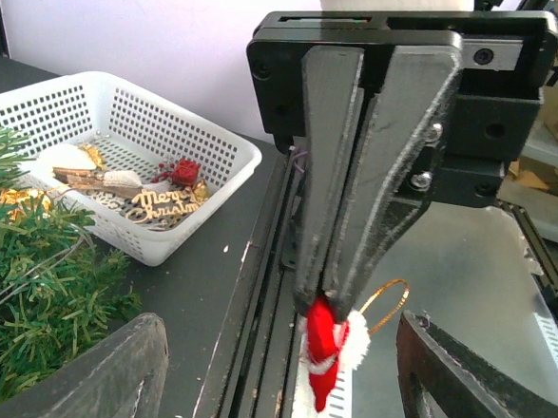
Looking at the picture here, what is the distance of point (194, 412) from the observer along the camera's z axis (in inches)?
15.17

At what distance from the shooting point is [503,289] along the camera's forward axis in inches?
26.11

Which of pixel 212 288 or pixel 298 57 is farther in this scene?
pixel 212 288

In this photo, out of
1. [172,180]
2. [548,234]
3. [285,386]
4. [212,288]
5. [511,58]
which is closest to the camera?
[511,58]

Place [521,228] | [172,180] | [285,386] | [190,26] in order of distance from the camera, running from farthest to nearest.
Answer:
[521,228]
[190,26]
[172,180]
[285,386]

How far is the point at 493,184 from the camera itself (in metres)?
0.138

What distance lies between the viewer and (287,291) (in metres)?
0.534

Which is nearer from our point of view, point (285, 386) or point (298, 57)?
point (298, 57)

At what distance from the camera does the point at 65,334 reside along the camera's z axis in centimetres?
21.5

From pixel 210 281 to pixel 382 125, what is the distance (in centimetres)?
44.3

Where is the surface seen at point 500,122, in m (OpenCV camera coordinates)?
(0.076, -0.030, 0.126)

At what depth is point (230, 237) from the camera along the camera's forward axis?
22.89 inches

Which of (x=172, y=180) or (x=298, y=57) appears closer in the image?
(x=298, y=57)

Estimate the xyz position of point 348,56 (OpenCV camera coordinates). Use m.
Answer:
(0.021, -0.047, 0.113)

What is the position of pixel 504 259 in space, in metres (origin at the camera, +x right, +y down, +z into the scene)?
(0.445, 0.100, 0.730)

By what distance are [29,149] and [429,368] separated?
2.144 ft

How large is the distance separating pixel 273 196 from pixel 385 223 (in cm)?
56.6

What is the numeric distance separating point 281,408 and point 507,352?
37.0 centimetres

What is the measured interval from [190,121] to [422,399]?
1.948 feet

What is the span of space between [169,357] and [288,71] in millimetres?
380

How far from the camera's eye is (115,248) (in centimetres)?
50.7

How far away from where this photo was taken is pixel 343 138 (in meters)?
0.105

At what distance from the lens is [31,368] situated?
0.662 ft
